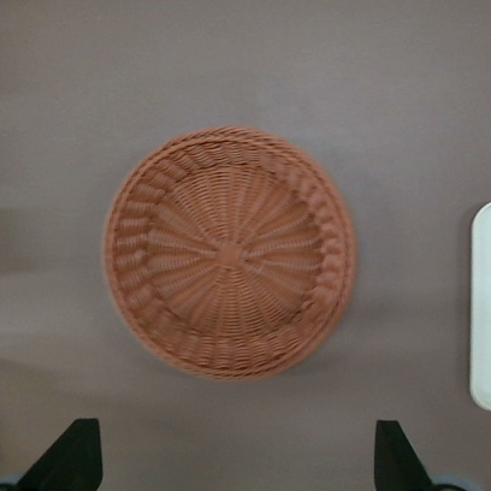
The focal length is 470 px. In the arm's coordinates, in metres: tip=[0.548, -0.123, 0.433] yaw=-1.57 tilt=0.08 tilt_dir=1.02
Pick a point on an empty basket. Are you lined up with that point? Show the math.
Empty basket: pixel (230, 250)
Where the gripper would land: (289, 278)
Offset right in the picture ~ -0.072 m
Offset up in the picture ~ 0.034 m
Picture right, in the arm's axes = (cos(yaw), sin(yaw)) = (cos(-1.57), sin(-1.57)) = (0.001, -1.000)
Picture up, in the arm's axes = (-sin(yaw), cos(yaw)) = (1.000, 0.001)
Move = offset right * picture right + offset up * picture up = -0.072 * (0.001, -1.000) + 0.034 * (1.000, 0.001) = (0.034, 0.072) m
Target = tip + move = (0.548, -0.123) + (0.034, 0.072) = (0.582, -0.051) m
Distance to move = sqrt(0.034**2 + 0.072**2) = 0.080 m
Lined up (within 0.02 m)? 0.080 >= 0.02, so no
